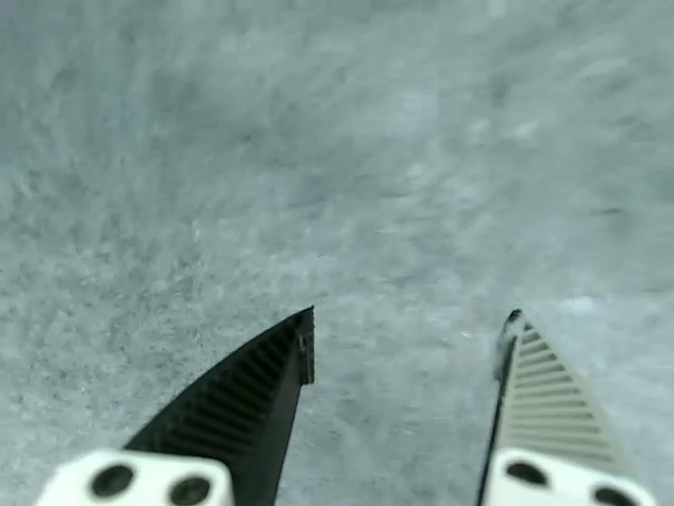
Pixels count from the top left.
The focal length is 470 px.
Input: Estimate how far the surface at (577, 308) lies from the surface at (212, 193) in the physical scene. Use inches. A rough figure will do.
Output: 5 inches
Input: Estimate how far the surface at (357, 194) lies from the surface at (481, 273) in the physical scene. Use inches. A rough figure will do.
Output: 2 inches
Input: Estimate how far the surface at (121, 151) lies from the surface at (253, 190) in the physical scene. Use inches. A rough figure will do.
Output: 2 inches
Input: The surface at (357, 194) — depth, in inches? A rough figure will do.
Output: The camera is 7 inches from the surface at (357, 194).
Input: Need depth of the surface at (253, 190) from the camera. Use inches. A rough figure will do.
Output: Maybe 7 inches.
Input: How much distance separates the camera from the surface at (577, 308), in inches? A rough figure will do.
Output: I'd estimate 7 inches.
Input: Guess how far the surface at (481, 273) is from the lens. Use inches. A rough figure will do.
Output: About 7 inches.
